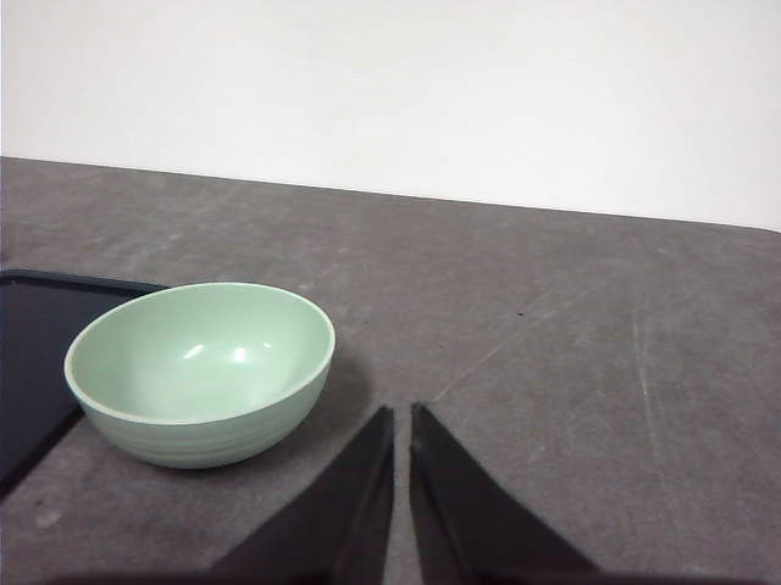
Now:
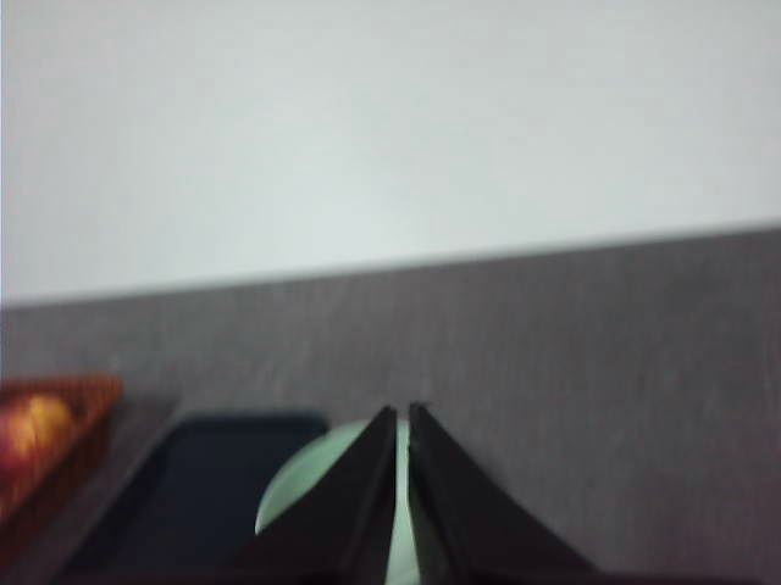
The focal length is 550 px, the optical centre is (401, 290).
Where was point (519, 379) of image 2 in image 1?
[403, 294]
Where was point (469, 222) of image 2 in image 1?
[380, 153]
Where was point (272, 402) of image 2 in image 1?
[123, 274]
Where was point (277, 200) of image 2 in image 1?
[176, 80]
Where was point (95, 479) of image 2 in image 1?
out of view
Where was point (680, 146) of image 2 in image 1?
[593, 121]
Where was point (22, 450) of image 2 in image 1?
out of view
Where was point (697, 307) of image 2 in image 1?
[581, 266]
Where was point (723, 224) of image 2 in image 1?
[614, 208]
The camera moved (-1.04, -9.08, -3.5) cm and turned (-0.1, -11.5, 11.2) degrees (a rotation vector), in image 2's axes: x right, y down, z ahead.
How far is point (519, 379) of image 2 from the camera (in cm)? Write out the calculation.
In image 1: (403, 294)
Lens distortion: small
Without the rotation = (403, 294) rotated by (0.1, 11.5, -11.2) degrees = (515, 282)
Parallax in y = 282 − 379 = -97 px
Pixels from centre = 282 − 290 = -8 px
Depth = (focal length × move down − pixels from centre × move ahead) / parallax = (550 × (-9.08) − (-8) × (-3.5)) / (-97) = (-4994 − 28) / (-97) = -5022 / (-97) = 51.8 cm
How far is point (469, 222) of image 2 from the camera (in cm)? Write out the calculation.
In image 1: (380, 153)
Lens distortion: small
Without the rotation = (380, 153) rotated by (0.1, 11.5, -11.2) degrees = (464, 147)
Parallax in y = 147 − 222 = -75 px
Pixels from centre = 147 − 290 = -143 px
Depth = (focal length × move down − pixels from centre × move ahead) / parallax = (550 × (-9.08) − (-143) × (-3.5)) / (-75) = (-4994 − 500.5) / (-75) = -5494.5 / (-75) = 73.3 cm
